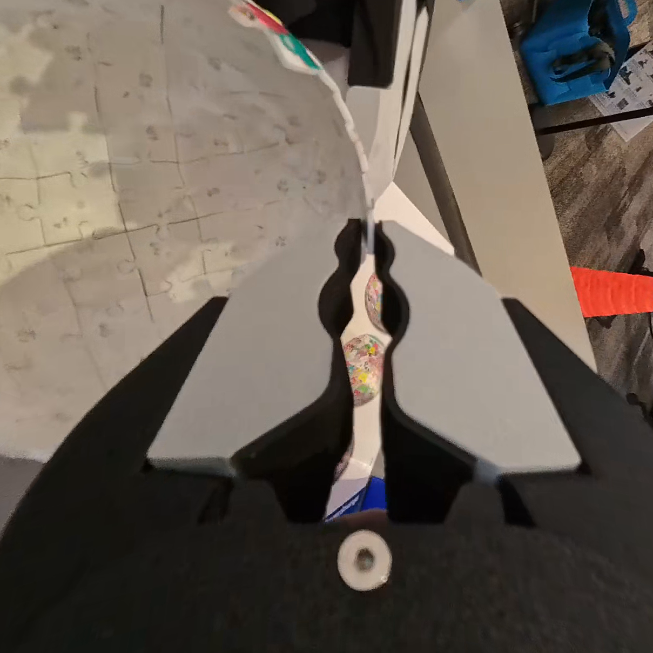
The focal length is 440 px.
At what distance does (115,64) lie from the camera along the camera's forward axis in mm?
117

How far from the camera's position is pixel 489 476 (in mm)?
64

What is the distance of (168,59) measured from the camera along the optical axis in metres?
0.117

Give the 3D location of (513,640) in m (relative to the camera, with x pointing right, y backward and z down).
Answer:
(0.019, -0.047, 0.030)

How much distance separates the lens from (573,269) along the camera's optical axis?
1673 millimetres

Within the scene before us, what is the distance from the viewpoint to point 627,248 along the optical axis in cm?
240.9

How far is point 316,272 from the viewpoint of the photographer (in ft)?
0.330

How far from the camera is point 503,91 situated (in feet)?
1.153

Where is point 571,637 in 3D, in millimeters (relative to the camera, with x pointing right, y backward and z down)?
(25, -47, 30)

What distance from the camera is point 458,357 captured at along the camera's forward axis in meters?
0.080

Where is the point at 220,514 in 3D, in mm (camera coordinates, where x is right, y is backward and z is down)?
(-13, -66, 24)

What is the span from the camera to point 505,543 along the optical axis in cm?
5.3
